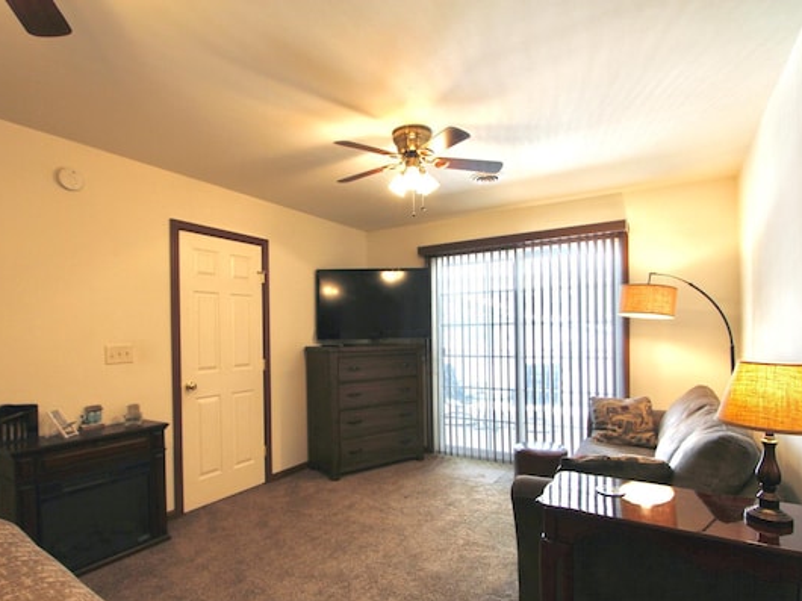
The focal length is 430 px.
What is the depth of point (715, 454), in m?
1.721
